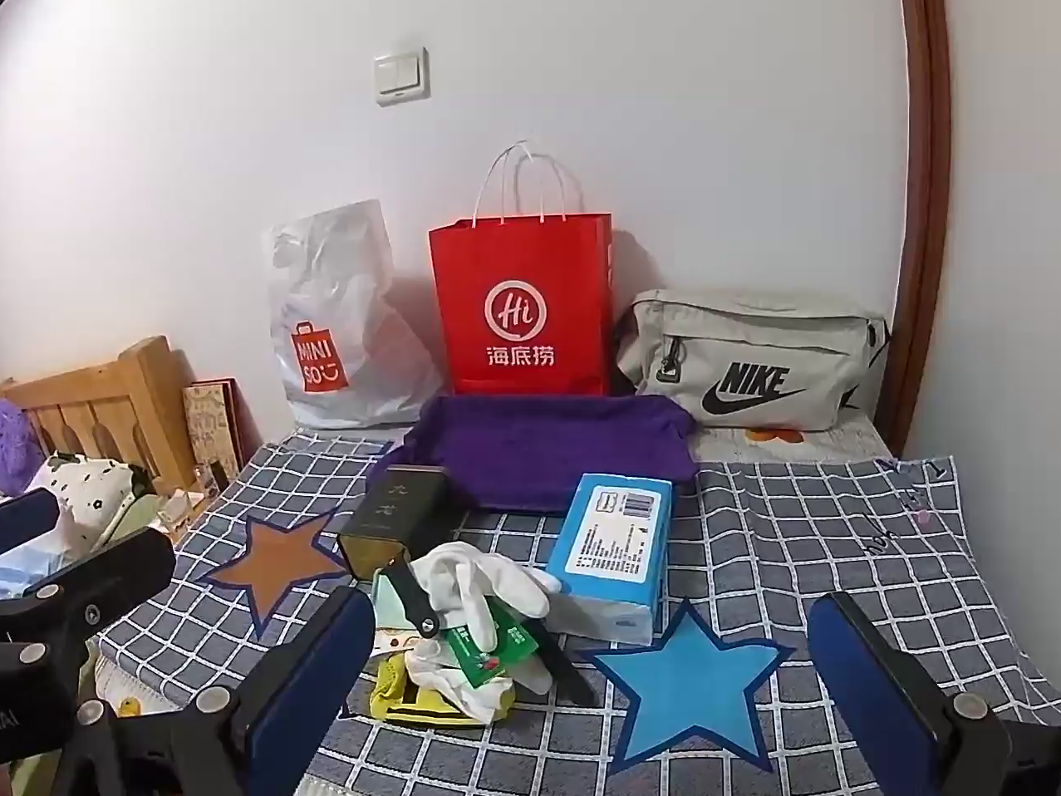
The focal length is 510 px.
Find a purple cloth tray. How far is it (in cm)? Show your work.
Location: (514, 452)
Endpoints: (386, 454), (690, 454)
Span in pixels = 690 − 386 = 304 px
True span ≈ 36.0 cm
Distance from the camera = focal length × true span / span in pixels = 510 × 36.0 / 304 = 60.4 cm
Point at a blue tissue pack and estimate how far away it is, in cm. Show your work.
Location: (606, 557)
Endpoints: (552, 549), (665, 564)
Span in pixels = √((665 − 552)² + (564 − 549)²) = 114 px
True span ≈ 9.3 cm
Distance from the camera = focal length × true span / span in pixels = 510 × 9.3 / 114 = 41.6 cm
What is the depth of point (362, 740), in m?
0.307
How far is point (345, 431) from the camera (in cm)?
69.8
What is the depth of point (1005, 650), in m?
0.325
